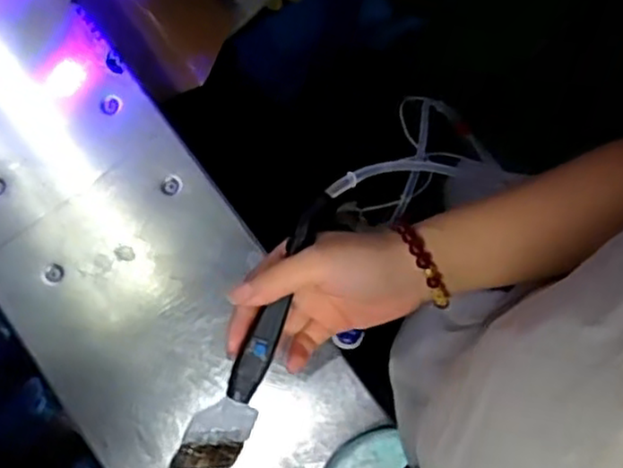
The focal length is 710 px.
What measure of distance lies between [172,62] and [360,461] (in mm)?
528

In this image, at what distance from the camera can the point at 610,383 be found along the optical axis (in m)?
0.24

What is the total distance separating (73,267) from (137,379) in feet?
0.41

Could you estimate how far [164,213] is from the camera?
706 millimetres

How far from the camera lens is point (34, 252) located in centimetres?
69.7

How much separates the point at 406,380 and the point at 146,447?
26.5 centimetres

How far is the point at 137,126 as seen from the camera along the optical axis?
0.72 metres

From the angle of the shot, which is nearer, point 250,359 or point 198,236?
point 250,359

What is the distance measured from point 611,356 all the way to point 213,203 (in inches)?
20.32

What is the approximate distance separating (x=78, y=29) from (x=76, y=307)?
28.4cm

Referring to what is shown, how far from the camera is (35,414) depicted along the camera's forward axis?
0.71 meters

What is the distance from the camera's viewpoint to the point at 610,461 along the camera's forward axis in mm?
222

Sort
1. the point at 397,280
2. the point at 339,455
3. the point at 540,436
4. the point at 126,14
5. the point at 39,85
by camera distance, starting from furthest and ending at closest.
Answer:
the point at 39,85, the point at 126,14, the point at 339,455, the point at 397,280, the point at 540,436

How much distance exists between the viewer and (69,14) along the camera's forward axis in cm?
72.8

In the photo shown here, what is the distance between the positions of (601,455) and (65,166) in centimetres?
117.8

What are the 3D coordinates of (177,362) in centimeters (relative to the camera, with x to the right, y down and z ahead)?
(-12.7, 12.1, 68.1)

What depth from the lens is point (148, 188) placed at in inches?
27.88

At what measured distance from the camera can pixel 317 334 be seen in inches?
17.88

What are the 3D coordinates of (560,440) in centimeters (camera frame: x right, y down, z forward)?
(8.5, 7.0, 24.8)

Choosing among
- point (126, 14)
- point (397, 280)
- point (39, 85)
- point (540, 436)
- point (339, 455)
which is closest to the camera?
point (540, 436)

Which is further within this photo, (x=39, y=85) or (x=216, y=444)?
(x=39, y=85)

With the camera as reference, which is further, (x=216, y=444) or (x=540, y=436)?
(x=216, y=444)

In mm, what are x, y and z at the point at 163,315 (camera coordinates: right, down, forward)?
(-142, 78, 689)
